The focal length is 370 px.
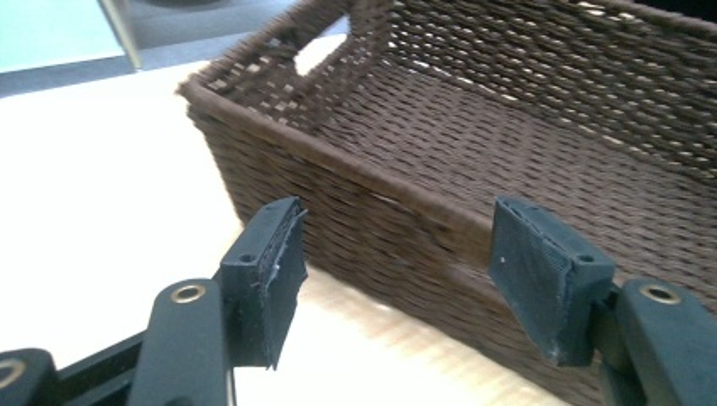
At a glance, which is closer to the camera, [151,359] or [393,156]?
[151,359]

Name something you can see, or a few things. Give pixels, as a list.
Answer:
- basket wall (406, 246)

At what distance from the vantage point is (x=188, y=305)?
2.49 inches

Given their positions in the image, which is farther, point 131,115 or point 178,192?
point 131,115

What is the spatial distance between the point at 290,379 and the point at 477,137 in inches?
9.90

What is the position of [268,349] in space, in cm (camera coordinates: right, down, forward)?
(-1.8, 2.9, 7.3)

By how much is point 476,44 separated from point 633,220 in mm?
205

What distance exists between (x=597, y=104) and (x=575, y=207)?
106mm

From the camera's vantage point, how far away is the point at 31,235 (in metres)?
0.257

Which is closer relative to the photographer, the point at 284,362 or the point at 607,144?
the point at 284,362

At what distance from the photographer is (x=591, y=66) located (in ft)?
1.034

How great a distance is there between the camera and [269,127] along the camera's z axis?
191 mm

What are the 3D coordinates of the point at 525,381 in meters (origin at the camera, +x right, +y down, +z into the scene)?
(0.101, 0.108, 0.221)

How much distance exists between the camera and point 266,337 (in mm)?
72

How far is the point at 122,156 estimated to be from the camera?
1.004 ft

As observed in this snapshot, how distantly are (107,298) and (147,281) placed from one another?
25mm

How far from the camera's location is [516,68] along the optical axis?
34.3 cm

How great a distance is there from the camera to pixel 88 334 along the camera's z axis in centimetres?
22.0
